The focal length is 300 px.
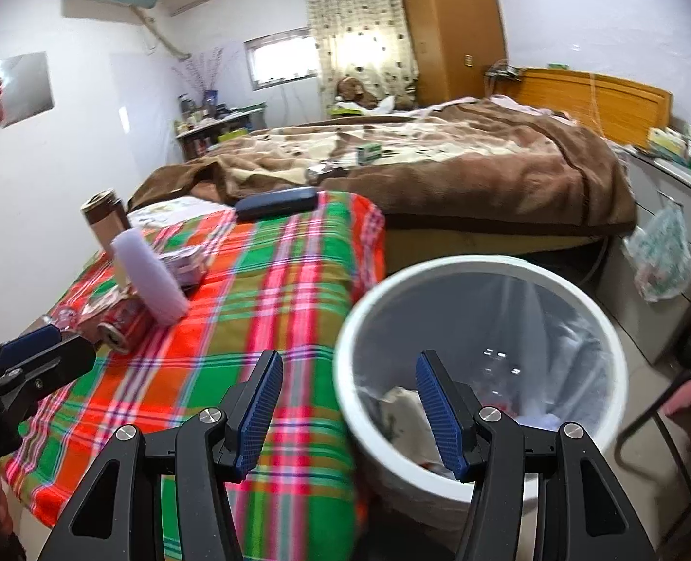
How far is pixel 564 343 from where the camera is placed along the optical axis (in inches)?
9.08

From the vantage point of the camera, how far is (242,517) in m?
0.126

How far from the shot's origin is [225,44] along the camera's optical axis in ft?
6.277

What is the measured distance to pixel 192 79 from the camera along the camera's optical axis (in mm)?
2041

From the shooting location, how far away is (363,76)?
2.189 m

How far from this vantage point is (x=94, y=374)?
231 mm

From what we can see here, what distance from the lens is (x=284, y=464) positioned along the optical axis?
155 mm

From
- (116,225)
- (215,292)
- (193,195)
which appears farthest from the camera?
(193,195)

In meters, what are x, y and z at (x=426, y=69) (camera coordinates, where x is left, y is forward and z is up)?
(-0.636, 1.877, 1.663)

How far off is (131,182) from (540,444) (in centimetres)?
213.2

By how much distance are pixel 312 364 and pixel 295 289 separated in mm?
95

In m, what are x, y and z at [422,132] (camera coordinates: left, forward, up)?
(-0.334, 1.173, 0.645)

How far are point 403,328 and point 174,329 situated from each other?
234 mm

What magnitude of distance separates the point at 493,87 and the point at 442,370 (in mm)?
2194

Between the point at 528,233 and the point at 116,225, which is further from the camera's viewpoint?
the point at 528,233

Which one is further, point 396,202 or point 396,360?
point 396,202

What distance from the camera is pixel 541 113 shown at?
43.43 inches

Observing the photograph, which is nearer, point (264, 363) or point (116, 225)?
point (264, 363)

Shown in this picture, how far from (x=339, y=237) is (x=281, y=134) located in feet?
4.660

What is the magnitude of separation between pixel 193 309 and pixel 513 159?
2.694 feet

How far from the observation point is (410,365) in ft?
0.963

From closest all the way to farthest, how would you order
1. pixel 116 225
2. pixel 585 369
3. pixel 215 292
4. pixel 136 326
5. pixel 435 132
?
pixel 585 369 → pixel 136 326 → pixel 215 292 → pixel 116 225 → pixel 435 132

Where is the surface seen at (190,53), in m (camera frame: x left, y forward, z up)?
(1.420, 1.893, 2.092)
